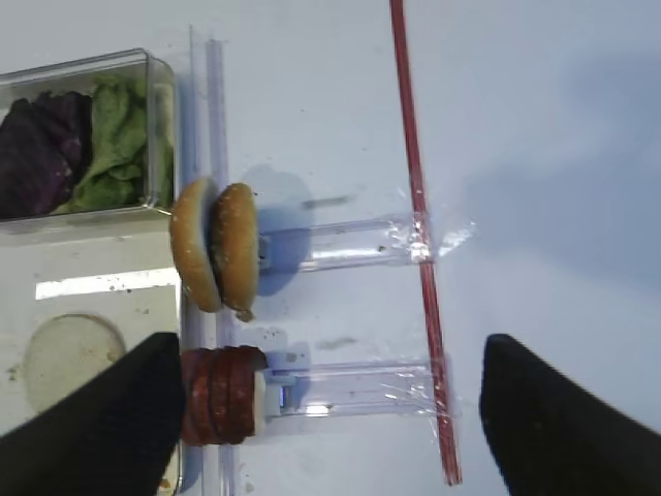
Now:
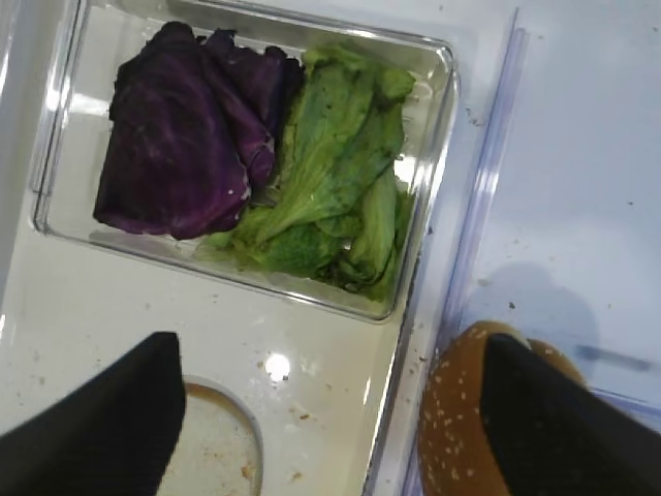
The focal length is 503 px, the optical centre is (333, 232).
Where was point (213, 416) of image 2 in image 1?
[82, 327]
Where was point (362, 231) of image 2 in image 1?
[143, 173]
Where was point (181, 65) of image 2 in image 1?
[19, 115]
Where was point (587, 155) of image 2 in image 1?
[271, 93]
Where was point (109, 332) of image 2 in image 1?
[15, 302]
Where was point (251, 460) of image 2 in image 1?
[112, 348]
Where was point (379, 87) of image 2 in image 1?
[134, 92]
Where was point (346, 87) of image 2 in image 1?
[114, 97]
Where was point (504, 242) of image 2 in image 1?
[240, 158]
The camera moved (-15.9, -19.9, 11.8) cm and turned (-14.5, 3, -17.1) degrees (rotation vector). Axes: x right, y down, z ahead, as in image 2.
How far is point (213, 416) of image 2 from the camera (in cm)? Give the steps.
Match in image 1: (82, 327)
Lens distortion: small
Corrected for the turn = (82, 327) rotated by (14.5, -3, 17.1) degrees = (49, 117)
Shift in y = 117 - 416 = -299 px
Pixels from centre = 117 - 232 = -115 px
Depth = (focal length * move down - pixels from centre * move ahead) / shift = (503 * (-19.9) - (-115) * 11.8) / (-299) = (-10009.7 - (-1357)) / (-299) = -8652.7 / (-299) = 28.9 cm
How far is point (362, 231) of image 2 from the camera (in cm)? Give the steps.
Match in image 1: (143, 173)
Lens distortion: small
Corrected for the turn = (143, 173) rotated by (14.5, -3, 17.1) degrees = (144, -29)
Shift in y = -29 - 231 = -260 px
Pixels from centre = -29 - 232 = -261 px
Depth = (focal length * move down - pixels from centre * move ahead) / shift = (503 * (-19.9) - (-261) * 11.8) / (-260) = (-10009.7 - (-3079.8)) / (-260) = -6929.9 / (-260) = 26.7 cm
